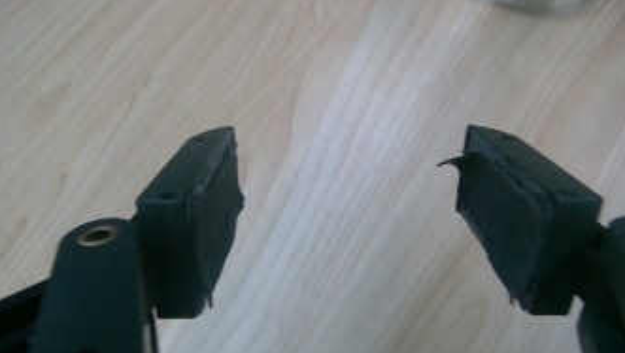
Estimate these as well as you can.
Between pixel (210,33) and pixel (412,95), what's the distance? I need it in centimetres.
14.5cm

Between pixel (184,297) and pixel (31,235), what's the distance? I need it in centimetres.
20.9cm

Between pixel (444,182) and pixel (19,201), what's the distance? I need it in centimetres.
24.9cm

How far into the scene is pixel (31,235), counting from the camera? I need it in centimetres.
23.8cm

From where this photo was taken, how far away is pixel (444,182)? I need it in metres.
0.179m

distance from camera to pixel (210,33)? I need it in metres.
0.268m

